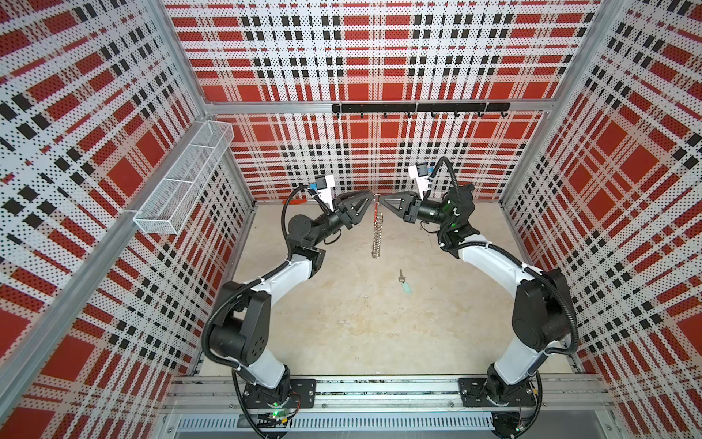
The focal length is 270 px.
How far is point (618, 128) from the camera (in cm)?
70.9
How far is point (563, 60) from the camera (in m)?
0.830
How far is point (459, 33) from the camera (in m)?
0.773
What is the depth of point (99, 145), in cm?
57.7
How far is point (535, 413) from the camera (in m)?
0.695
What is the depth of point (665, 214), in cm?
60.0
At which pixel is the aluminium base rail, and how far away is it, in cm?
(345, 407), 73.6 cm
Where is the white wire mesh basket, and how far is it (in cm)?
(165, 211), 69.7 cm
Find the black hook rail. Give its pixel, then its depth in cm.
(361, 108), 90.6 cm
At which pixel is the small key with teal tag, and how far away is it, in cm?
(402, 278), 99.6 cm
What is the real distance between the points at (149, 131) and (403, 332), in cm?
92.3
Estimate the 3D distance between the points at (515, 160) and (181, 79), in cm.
124.5
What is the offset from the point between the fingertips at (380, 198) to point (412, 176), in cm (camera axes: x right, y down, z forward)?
8.1, -5.1, -3.8
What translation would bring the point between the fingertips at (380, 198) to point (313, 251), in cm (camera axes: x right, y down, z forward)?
-17.1, 14.0, -2.4
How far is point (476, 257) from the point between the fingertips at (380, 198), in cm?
27.9
